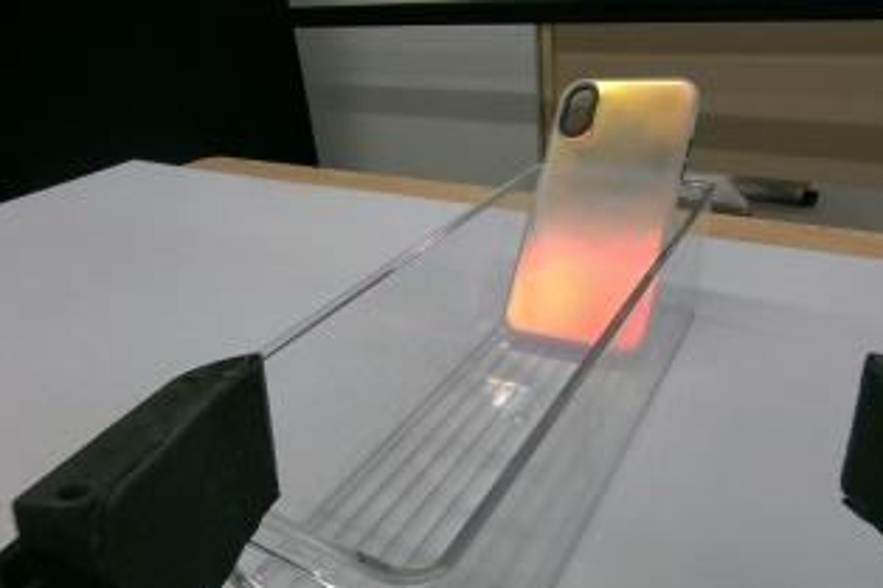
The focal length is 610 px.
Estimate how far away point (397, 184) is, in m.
0.622
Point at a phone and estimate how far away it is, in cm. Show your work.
Position in the image: (606, 203)
Edge pixels: (568, 339), (635, 81)
Size in the image = sqrt((635 - 568)^2 + (339 - 81)^2) = 267 px
Real size: about 13.9 cm
Depth = focal length * real size / size in the image = 610 * 13.9 / 267 = 31.8 cm
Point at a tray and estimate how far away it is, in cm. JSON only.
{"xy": [456, 420], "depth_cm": 26.9}
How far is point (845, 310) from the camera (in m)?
0.326
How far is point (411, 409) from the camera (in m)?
0.276
